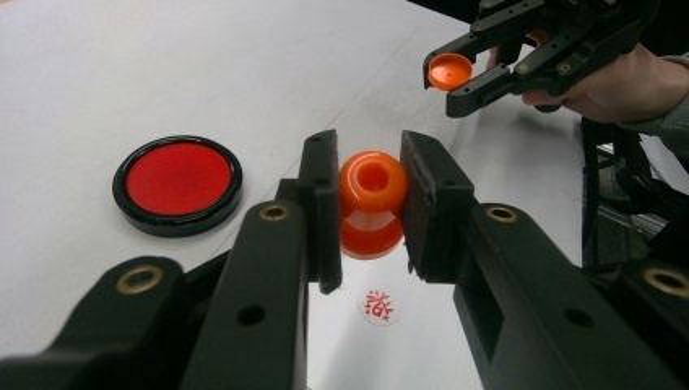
From where the picture was taken, the paper at column 390, row 342 is about 17 cm away.
From where the picture was taken, the point at column 200, row 44 is about 31 cm away.
From where the picture was taken, the point at column 402, row 197 is about 10 cm away.
From where the picture was taken, the cap at column 449, row 70 is about 22 cm away.
From where the picture was taken, the point at column 522, row 291 is about 5 cm away.
From where the picture was taken, the orange stamp at column 372, row 202 is about 9 cm away.
The estimated depth of the point at column 403, row 340 from the camera is 18 cm.
Measured from the camera, the point at column 522, row 156 is 29 cm away.
